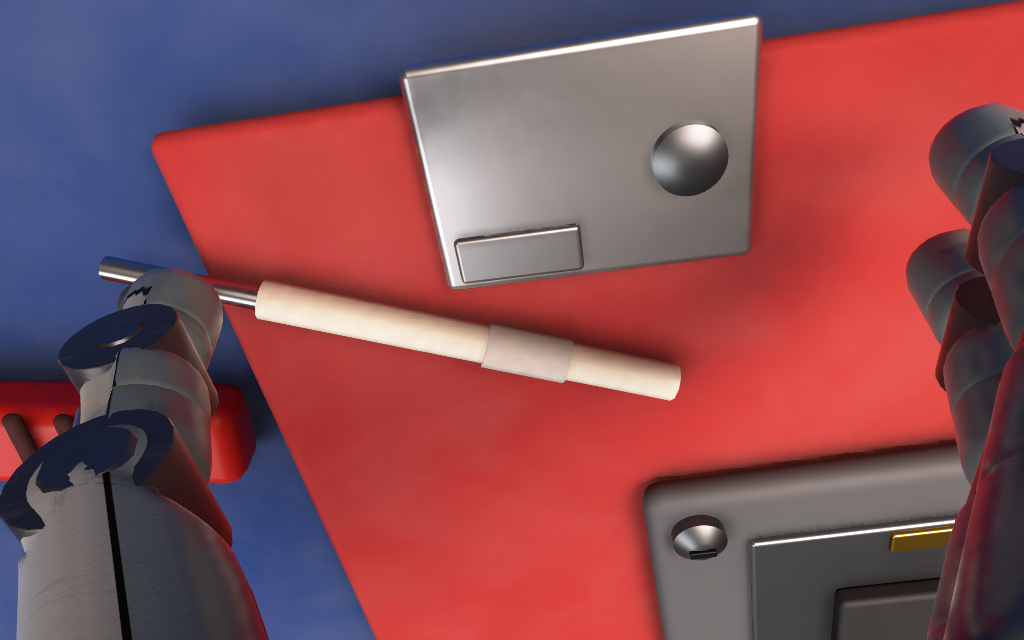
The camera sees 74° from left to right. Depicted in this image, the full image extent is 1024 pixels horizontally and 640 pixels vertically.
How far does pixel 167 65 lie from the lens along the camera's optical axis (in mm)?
157

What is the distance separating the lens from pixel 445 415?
7.77 inches

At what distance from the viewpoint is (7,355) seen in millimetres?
205

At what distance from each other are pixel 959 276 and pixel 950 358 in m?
0.018

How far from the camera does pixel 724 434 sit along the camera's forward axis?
0.654 feet

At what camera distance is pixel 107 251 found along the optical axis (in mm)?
184

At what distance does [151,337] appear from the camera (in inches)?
4.21

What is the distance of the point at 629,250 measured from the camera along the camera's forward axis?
161mm

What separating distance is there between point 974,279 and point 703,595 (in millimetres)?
150

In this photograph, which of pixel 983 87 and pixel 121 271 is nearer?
pixel 983 87

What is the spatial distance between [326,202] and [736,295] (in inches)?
4.13

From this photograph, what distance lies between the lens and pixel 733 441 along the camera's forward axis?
0.658 ft

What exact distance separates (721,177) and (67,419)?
184 mm

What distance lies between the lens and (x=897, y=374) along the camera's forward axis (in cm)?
18.6

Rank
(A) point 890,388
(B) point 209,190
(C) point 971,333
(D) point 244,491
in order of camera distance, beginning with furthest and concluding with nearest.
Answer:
1. (D) point 244,491
2. (A) point 890,388
3. (B) point 209,190
4. (C) point 971,333

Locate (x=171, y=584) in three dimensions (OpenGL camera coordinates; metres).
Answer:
(-0.033, -0.026, -0.065)

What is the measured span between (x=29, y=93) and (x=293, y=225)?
0.069 m

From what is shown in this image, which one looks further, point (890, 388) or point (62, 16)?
point (890, 388)

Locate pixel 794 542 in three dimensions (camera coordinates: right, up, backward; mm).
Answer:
(85, -67, -203)

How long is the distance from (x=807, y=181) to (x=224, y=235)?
0.140 metres

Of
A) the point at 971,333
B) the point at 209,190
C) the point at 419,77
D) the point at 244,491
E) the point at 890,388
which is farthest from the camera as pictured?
the point at 244,491

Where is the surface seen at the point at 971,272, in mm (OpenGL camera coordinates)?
(76, 8, -112)

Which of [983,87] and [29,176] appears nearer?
[983,87]
